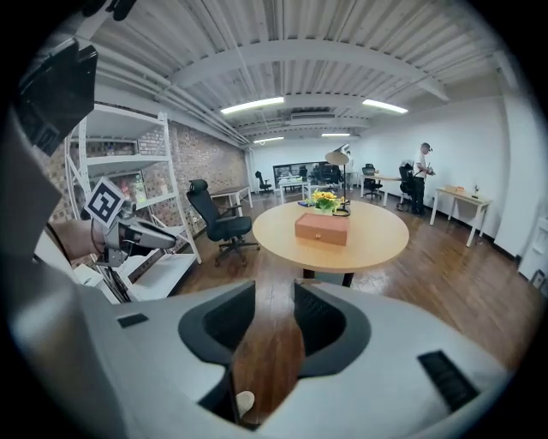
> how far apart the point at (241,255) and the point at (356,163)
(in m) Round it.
6.08 m
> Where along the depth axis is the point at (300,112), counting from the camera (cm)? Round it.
It's 320 cm away.
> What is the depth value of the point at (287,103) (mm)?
That's 2362 mm.
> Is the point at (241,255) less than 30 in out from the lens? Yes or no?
No
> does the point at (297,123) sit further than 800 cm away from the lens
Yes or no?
No
